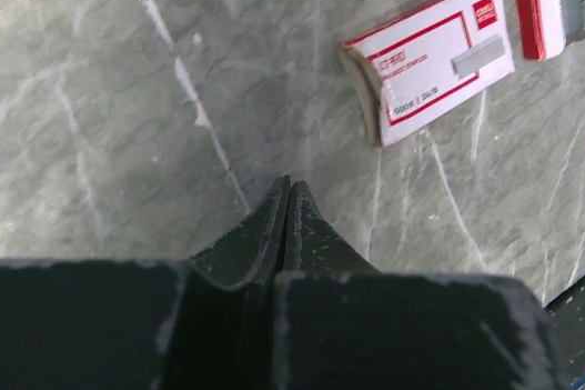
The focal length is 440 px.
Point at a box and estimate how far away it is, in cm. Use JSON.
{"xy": [433, 57], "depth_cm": 15.5}
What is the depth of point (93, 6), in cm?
11.9
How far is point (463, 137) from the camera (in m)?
0.18
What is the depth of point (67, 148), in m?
0.12
